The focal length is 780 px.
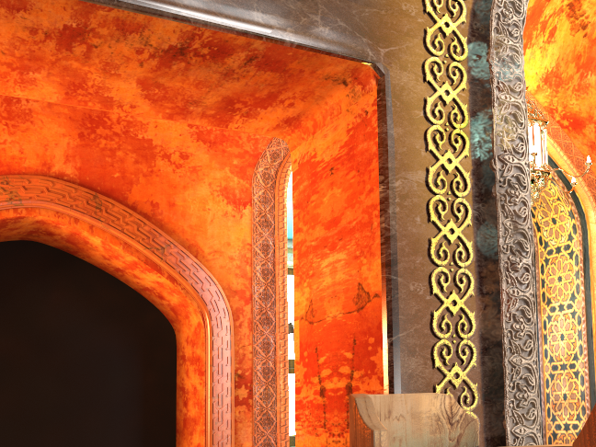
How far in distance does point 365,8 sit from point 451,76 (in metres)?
0.52

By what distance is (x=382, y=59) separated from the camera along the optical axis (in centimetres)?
376

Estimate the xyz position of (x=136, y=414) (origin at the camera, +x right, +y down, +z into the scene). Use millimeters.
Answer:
(-1332, 1630, 6901)

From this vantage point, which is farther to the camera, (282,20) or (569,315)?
(569,315)

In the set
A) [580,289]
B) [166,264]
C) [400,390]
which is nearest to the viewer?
[400,390]

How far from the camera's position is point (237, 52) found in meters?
3.68

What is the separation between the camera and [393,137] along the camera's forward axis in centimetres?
369

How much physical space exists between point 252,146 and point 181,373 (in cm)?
202

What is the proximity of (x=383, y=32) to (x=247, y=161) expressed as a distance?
3.25 m

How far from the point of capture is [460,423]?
214 cm

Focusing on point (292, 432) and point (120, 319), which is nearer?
point (120, 319)

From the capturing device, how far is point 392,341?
3466mm

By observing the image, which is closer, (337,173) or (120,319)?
(337,173)

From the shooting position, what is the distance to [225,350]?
6.44 metres

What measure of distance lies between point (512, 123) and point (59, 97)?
2.22m

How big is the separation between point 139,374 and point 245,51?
4057mm

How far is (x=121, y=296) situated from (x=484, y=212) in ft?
13.5

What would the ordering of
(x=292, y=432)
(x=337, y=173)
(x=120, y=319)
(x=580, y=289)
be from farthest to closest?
(x=292, y=432) > (x=580, y=289) > (x=120, y=319) > (x=337, y=173)

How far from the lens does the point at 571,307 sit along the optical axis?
333 inches

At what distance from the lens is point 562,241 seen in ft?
28.7

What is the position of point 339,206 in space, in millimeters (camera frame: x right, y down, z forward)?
(210, -85, 4049)

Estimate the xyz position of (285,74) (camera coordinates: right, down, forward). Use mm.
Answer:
(-59, -690, 3890)

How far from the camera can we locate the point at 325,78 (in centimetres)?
392
